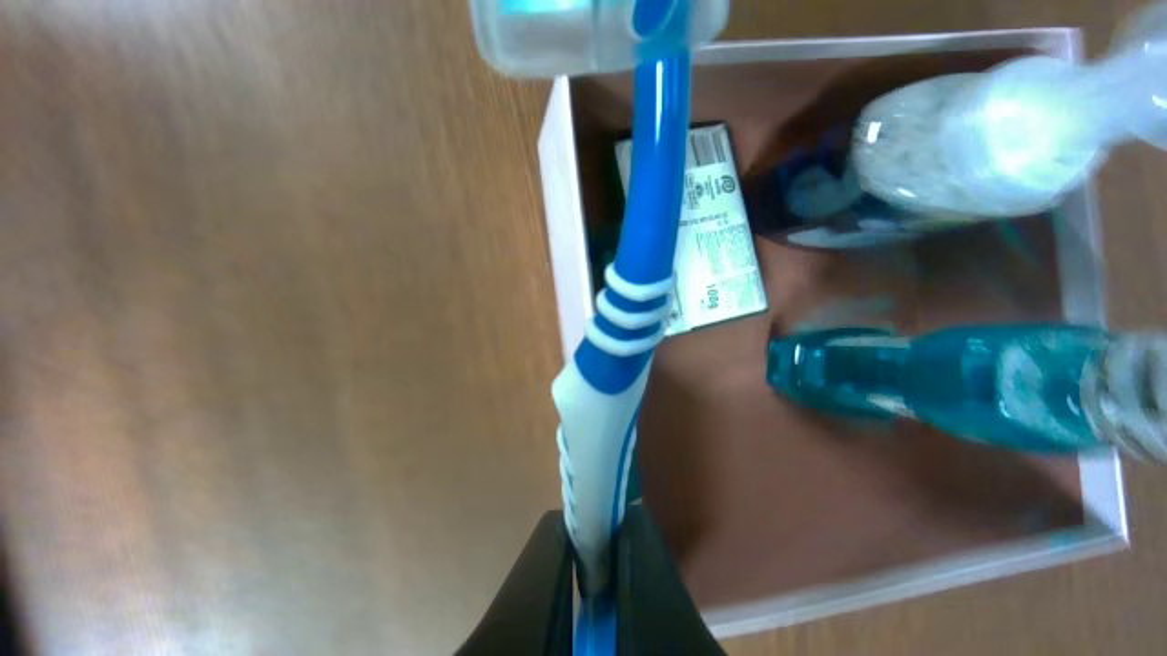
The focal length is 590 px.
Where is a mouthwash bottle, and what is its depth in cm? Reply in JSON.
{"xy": [1051, 389], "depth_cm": 16.4}
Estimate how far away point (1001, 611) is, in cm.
31.4
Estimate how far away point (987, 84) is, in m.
0.181
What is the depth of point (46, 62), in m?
0.252
